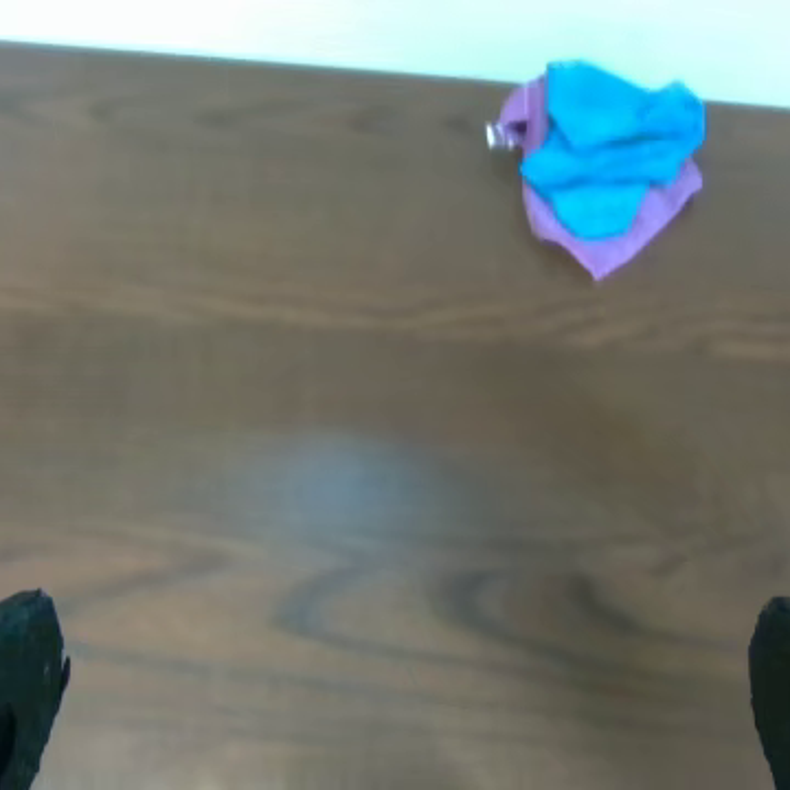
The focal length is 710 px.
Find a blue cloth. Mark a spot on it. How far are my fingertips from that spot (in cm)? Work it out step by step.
Where the fingertips would meet: pixel (395, 653), depth ≈ 9.5 cm
Blue cloth: pixel (626, 134), depth ≈ 60.5 cm
Ahead = object depth − fingertip depth = 60.5 − 9.5 = 51.0 cm
Right of the fingertips ≈ 19.6 cm
Down from the fingertips ≈ -25.4 cm
Distance = √(ahead² + right² + down²) = √(51.0² + 19.6² + (-25.4)²) = 60.3 cm
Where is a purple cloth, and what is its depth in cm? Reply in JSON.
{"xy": [602, 253], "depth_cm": 58.8}
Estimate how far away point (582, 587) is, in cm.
42.9
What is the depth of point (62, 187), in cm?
59.0
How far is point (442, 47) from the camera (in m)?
0.71
